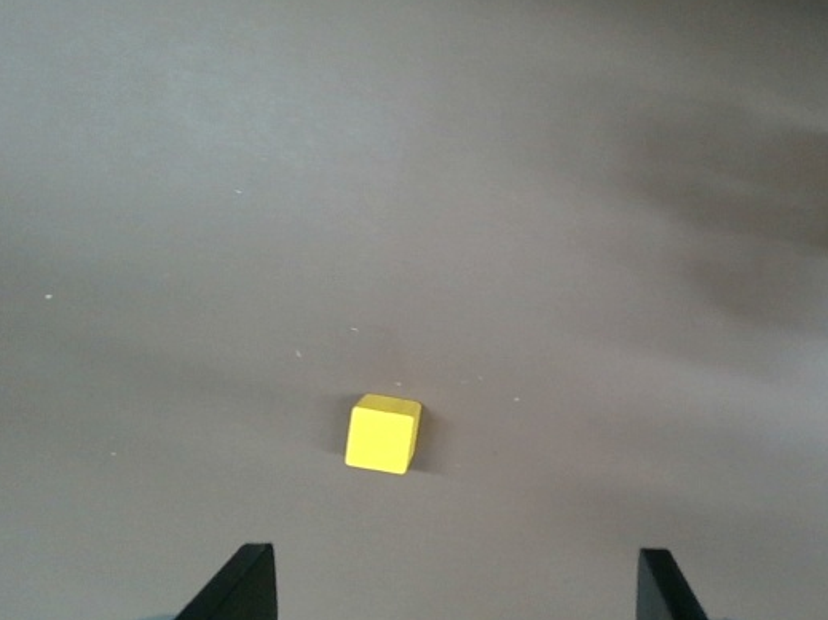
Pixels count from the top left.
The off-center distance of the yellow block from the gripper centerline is three inches to the left.
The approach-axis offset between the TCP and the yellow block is thirteen inches.
